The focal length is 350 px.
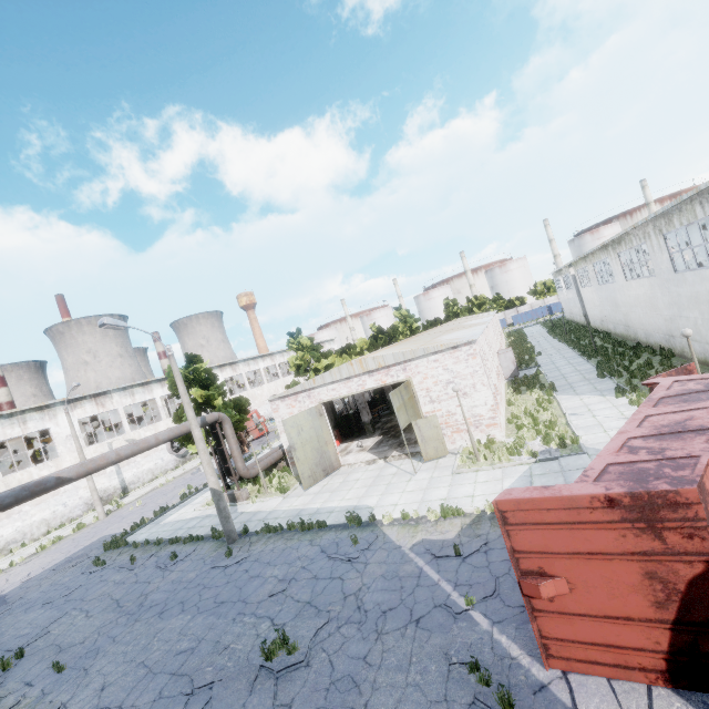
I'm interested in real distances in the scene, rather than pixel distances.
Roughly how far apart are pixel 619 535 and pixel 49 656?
1661cm

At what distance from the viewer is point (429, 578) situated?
9.30 metres

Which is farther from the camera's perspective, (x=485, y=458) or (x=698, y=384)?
(x=485, y=458)

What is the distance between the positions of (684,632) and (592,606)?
1.11m

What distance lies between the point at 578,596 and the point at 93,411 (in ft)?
126

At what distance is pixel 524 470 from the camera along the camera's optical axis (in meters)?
13.4

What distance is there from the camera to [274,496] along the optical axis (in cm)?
1900

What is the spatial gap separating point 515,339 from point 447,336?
33.7 meters

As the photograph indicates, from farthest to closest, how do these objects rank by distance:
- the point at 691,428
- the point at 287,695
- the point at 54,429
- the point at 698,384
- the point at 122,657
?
the point at 54,429, the point at 122,657, the point at 698,384, the point at 287,695, the point at 691,428

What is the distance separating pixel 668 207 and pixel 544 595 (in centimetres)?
1813

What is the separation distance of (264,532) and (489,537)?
950 centimetres

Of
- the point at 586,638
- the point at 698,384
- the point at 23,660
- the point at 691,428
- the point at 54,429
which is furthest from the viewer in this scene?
the point at 54,429

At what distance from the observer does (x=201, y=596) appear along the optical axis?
12.0 metres

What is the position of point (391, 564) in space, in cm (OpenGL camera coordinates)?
(109, -616, -1040)

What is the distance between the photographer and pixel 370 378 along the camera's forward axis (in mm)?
19062

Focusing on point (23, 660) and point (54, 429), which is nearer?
point (23, 660)

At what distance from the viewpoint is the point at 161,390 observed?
39062mm

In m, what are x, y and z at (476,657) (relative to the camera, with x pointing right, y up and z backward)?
(2.25, -5.58, -6.53)

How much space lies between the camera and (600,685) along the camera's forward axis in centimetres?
564

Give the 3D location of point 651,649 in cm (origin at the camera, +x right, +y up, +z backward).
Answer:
(449, -445, -535)

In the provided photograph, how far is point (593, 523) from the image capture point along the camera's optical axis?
543 centimetres

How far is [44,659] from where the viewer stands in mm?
11297
